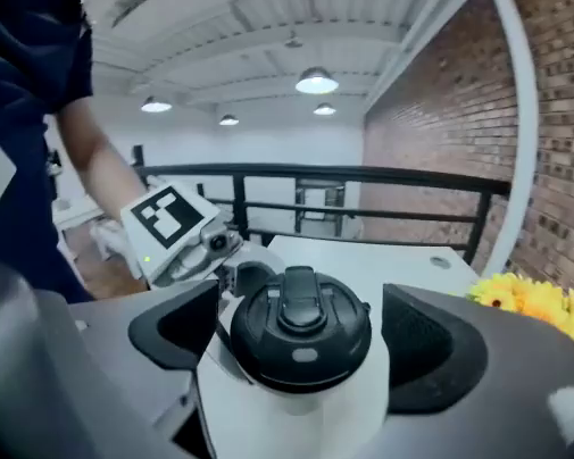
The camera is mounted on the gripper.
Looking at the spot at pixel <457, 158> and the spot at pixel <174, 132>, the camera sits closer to the spot at pixel <457, 158>.
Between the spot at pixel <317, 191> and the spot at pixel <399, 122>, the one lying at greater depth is the spot at pixel <317, 191>.
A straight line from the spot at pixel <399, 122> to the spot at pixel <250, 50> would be 2.48 m long.
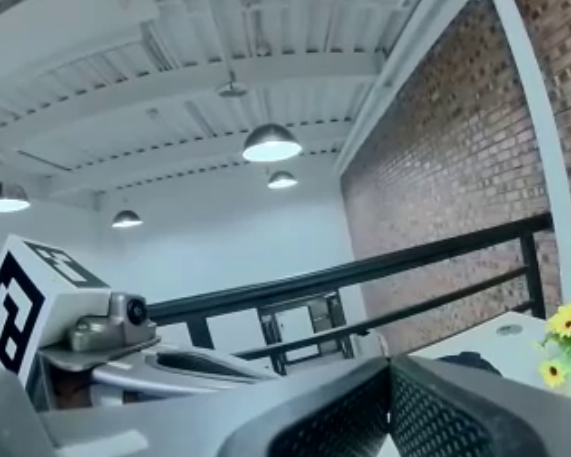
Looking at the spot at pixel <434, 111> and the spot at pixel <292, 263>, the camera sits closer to the spot at pixel <434, 111>.
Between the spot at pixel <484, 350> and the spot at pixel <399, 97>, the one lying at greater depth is the spot at pixel <399, 97>.
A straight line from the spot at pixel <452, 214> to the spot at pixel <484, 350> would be 1.60 m long.
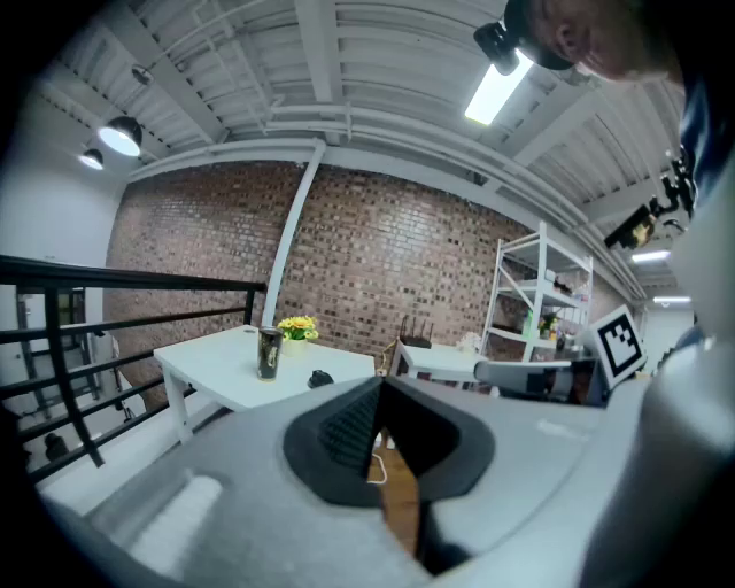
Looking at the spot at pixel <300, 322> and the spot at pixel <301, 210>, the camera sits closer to the spot at pixel <300, 322>.
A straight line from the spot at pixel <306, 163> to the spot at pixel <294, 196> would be 0.42 m long.
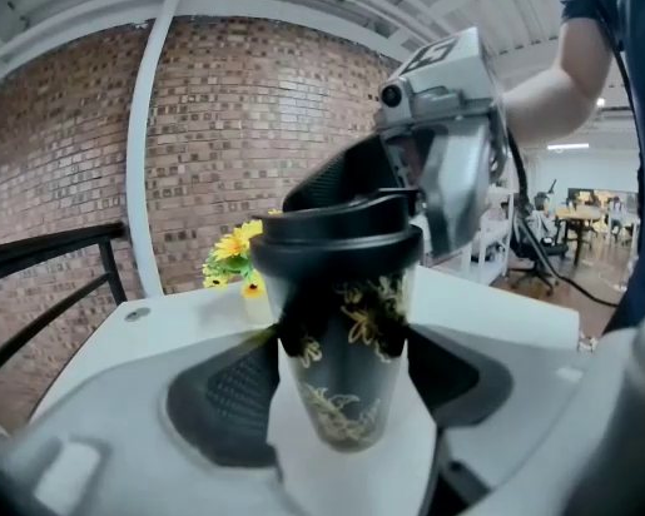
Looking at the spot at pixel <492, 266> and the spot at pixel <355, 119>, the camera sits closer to the spot at pixel <355, 119>.
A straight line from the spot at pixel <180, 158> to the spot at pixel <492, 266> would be 2.71 m long.
